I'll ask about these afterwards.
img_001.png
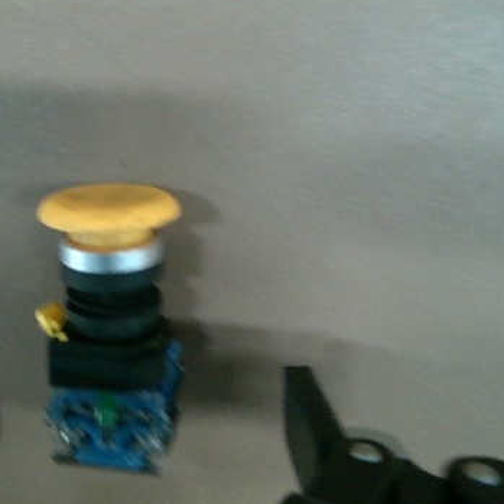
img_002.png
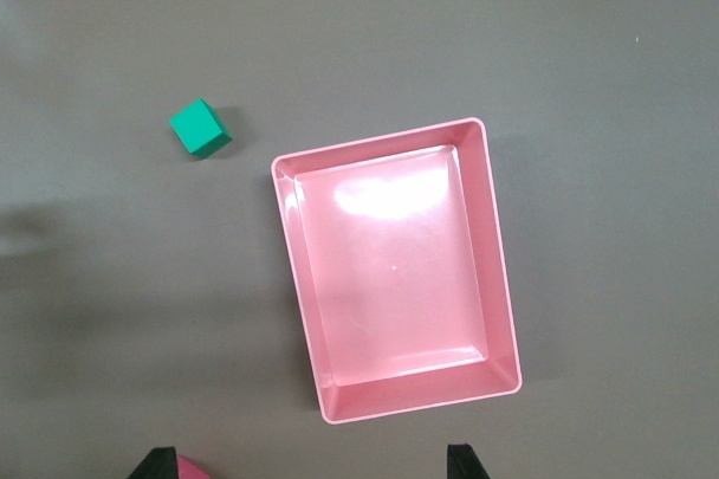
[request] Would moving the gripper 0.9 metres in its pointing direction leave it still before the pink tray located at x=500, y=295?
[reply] nope
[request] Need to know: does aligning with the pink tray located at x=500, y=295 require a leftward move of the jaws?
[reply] nope
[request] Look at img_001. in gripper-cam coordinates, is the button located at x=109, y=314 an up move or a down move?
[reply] up
